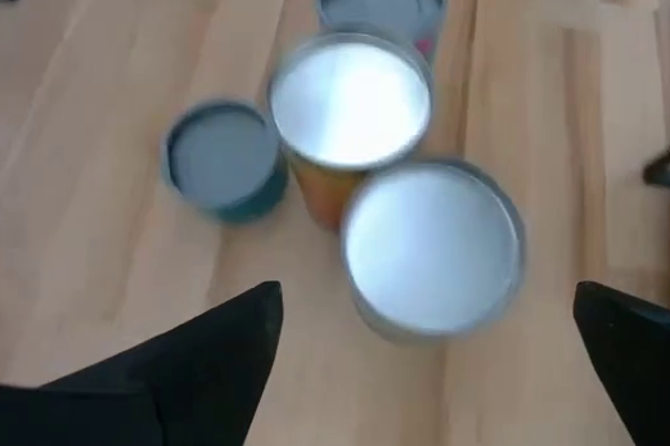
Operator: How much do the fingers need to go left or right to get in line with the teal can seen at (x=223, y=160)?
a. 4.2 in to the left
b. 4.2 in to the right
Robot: a
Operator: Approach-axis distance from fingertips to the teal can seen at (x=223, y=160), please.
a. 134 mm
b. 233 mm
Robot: a
